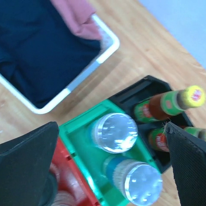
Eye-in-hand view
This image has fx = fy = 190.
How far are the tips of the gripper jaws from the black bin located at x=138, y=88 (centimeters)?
27.7 cm
